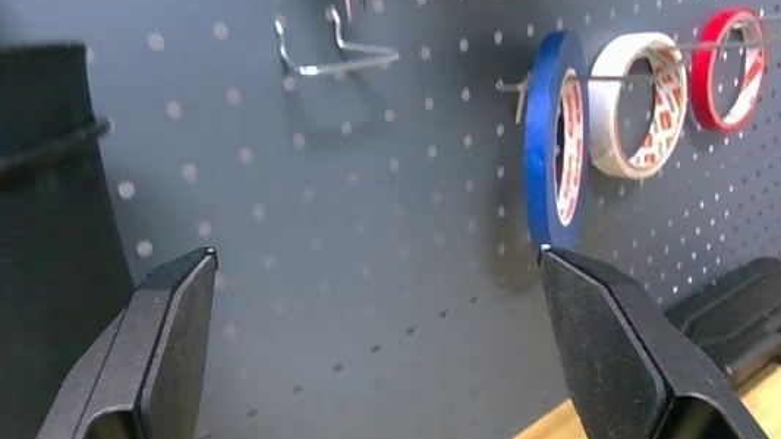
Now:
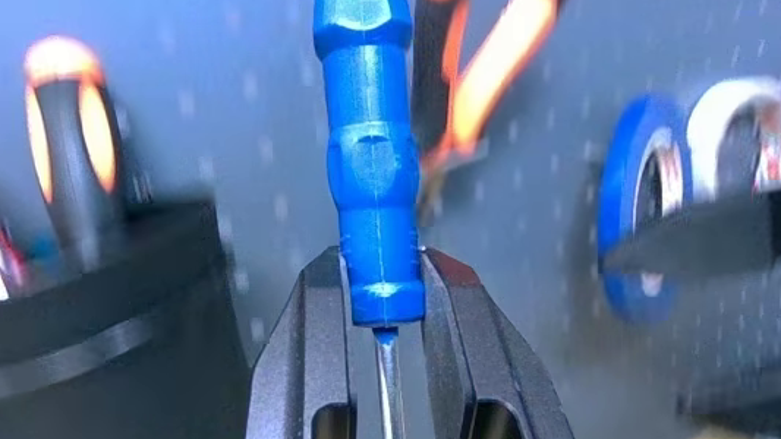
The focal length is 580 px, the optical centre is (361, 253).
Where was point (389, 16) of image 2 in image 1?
out of view
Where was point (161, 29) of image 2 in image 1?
out of view
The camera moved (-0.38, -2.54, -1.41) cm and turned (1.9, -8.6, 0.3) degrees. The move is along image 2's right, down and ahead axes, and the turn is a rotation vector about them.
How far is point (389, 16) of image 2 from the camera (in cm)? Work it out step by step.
Match in image 1: out of view, so can't triangulate
Depth ≈ 12.6 cm
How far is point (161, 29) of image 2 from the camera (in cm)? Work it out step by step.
Match in image 1: out of view, so can't triangulate
Depth ≈ 19.8 cm
